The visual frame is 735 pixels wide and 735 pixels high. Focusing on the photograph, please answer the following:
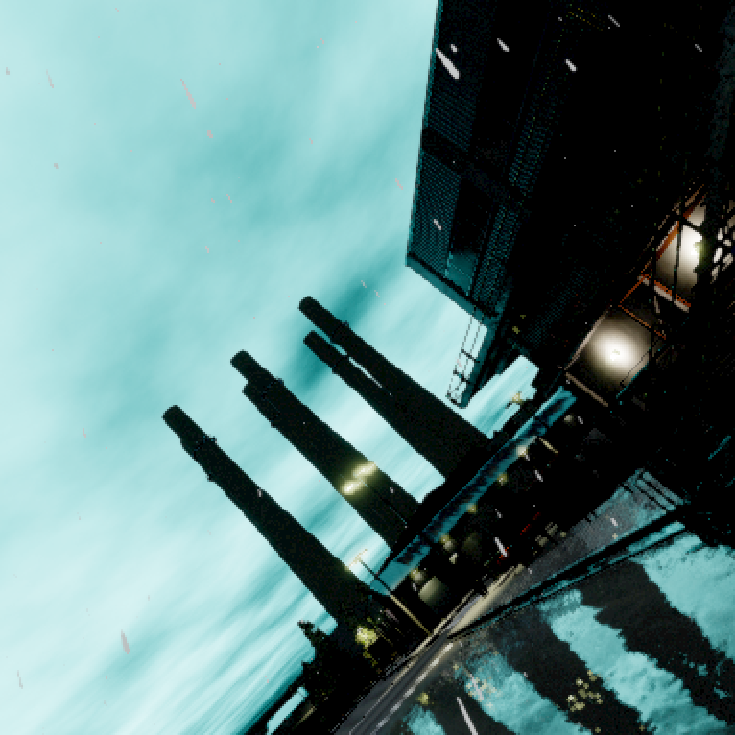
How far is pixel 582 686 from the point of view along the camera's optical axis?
8.25 m

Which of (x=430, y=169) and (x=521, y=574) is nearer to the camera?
(x=521, y=574)

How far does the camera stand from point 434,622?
210ft

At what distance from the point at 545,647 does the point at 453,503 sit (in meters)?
57.8

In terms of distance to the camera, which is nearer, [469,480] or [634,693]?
[634,693]

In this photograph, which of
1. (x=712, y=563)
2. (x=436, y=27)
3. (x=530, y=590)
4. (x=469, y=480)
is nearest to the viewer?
(x=712, y=563)

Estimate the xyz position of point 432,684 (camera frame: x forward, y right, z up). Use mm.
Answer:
(24797, 2743, -13242)

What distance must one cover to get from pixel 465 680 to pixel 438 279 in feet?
67.3

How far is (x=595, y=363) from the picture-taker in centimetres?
2827

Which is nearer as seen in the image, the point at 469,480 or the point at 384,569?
the point at 384,569

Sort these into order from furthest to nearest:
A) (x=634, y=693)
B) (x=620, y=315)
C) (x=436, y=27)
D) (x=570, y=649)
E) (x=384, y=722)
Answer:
1. (x=384, y=722)
2. (x=620, y=315)
3. (x=436, y=27)
4. (x=570, y=649)
5. (x=634, y=693)

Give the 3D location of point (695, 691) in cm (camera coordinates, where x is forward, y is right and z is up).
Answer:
(544, 298, -295)

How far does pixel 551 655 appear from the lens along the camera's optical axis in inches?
439

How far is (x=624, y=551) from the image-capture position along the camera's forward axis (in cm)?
1254

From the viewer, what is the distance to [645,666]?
689 cm

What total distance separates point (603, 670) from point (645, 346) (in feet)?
64.7

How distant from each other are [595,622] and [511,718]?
216 centimetres

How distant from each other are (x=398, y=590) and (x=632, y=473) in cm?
4926

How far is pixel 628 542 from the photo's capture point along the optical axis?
12.5 m

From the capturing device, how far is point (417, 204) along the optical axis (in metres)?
30.5

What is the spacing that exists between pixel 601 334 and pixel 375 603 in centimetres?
5622

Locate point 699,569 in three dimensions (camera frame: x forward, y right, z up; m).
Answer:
(8.01, 4.37, -2.67)

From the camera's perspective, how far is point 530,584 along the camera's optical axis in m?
20.2
